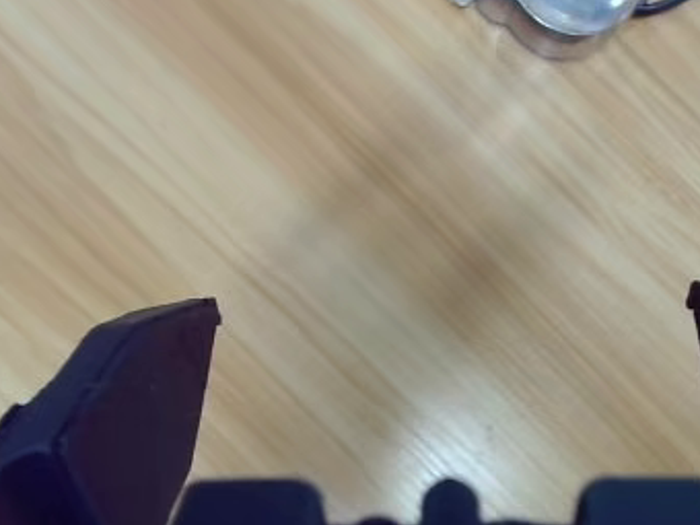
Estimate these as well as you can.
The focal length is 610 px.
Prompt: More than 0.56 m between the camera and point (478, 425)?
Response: No

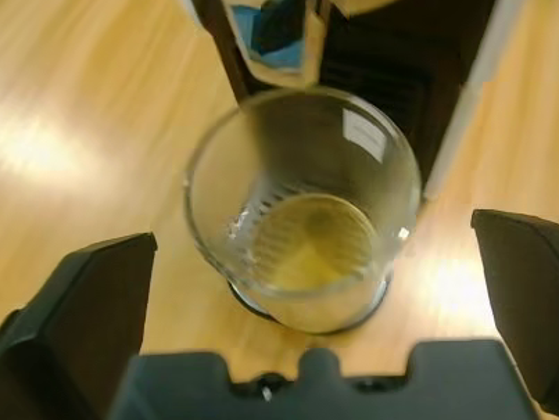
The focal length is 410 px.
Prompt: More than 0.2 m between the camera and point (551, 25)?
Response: Yes

